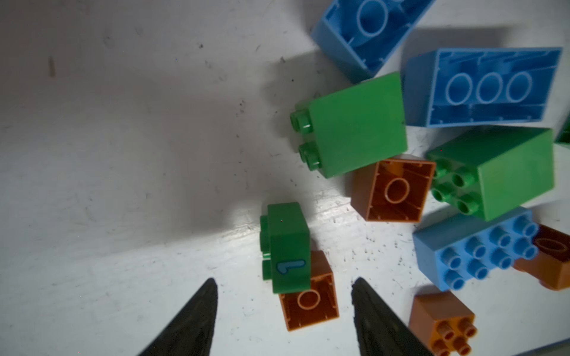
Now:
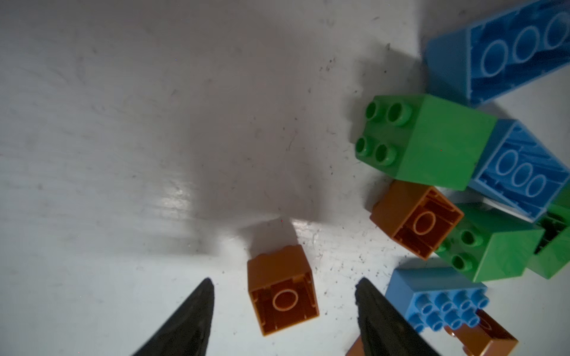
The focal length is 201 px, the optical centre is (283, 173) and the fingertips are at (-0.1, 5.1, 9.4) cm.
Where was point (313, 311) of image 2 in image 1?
[333, 311]
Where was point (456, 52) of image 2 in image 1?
[330, 37]
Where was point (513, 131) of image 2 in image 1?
[442, 59]
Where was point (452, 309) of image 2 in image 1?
[495, 249]
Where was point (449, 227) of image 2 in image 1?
[427, 181]
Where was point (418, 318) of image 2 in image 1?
[455, 273]
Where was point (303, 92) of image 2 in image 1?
[234, 139]
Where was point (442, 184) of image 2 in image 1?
[383, 155]
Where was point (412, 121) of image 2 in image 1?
[312, 126]
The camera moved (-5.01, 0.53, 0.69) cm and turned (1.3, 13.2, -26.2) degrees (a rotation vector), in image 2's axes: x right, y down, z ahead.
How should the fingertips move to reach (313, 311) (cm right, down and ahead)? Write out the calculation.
Same point in image 1: (333, 311)
Lens distortion: small
Corrected for the turn = (333, 311) rotated by (-1.3, -13.2, 26.2) degrees = (220, 316)
Disparity in x = 220 − 313 = -93 px
Pixels from centre = 220 − 283 = -63 px
Depth = (focal length × move right − pixels from centre × move ahead) ÷ disparity = (201 × (-5.01) − (-63) × 0.69) ÷ (-93) = (-1007.01 − (-43.47)) ÷ (-93) = -963.54 ÷ (-93) = 10.4 cm
Right of the camera ≈ 1.5 cm
Down from the camera ≈ 6.7 cm
Offset = (right, down, depth) − fingertips = (1.5, 6.7, 10.4) − (-0.1, 5.1, 9.4) = (1.6, 1.6, 1.0) cm
Would closing now pinch that exact spot? no
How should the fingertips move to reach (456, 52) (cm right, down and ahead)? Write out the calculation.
Same point in image 1: (330, 37)
Lens distortion: small
Corrected for the turn = (330, 37) rotated by (-1.3, -13.2, 26.2) degrees = (334, 73)
Disparity in x = 334 − 456 = -122 px
Pixels from centre = 334 − 283 = 51 px
Depth = (focal length × move right − pixels from centre × move ahead) ÷ disparity = (201 × (-5.01) − 51 × 0.69) ÷ (-122) = (-1007.01 − 35.19) ÷ (-122) = -1042.2 ÷ (-122) = 8.5 cm
Right of the camera ≈ 7.3 cm
Down from the camera ≈ -4.8 cm
Offset = (right, down, depth) − fingertips = (7.3, -4.8, 8.5) − (-0.1, 5.1, 9.4) = (7.4, -9.9, -0.9) cm
Would closing now pinch that exact spot? no
